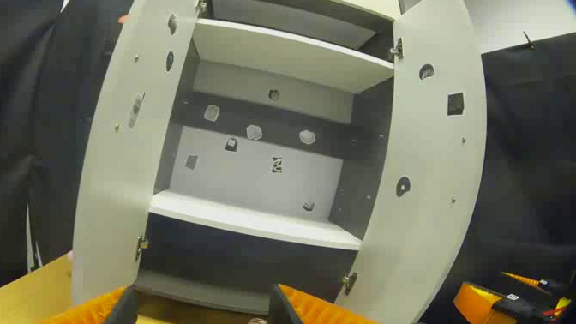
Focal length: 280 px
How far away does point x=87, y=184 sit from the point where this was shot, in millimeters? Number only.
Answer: 221
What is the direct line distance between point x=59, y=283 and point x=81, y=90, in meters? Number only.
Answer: 0.803
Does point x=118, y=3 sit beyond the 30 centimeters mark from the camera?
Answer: yes
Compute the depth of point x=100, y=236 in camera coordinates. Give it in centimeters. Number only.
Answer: 26.5
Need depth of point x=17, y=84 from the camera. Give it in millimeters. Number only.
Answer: 544
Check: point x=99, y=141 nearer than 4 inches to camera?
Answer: no
